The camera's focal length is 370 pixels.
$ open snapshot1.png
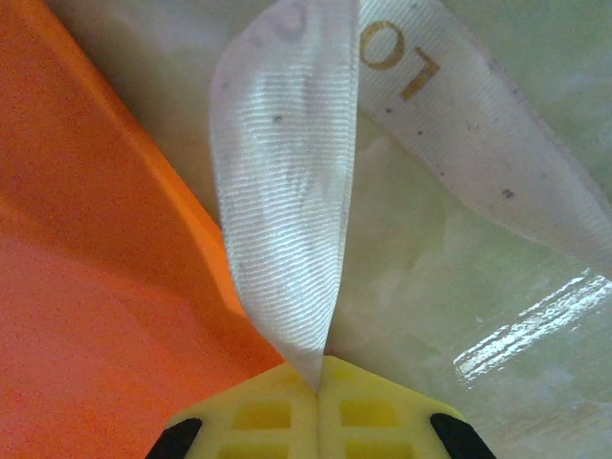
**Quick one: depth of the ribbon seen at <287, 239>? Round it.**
3 inches

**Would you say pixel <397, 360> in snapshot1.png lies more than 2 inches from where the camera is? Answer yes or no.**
yes

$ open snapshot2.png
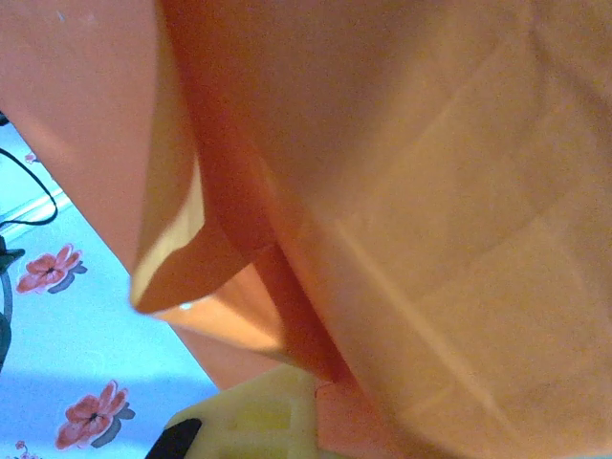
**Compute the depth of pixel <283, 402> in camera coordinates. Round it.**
3 inches

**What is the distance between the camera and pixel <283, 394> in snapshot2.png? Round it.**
3 inches

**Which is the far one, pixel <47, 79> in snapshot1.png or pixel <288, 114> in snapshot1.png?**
pixel <47, 79> in snapshot1.png

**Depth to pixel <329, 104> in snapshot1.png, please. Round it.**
3 inches

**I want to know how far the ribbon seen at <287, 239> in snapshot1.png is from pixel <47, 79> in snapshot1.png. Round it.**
4 inches

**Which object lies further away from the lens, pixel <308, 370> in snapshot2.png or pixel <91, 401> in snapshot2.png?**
pixel <91, 401> in snapshot2.png

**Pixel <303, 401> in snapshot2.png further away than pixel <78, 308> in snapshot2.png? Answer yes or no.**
no

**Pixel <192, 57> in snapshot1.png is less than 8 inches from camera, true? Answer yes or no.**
yes

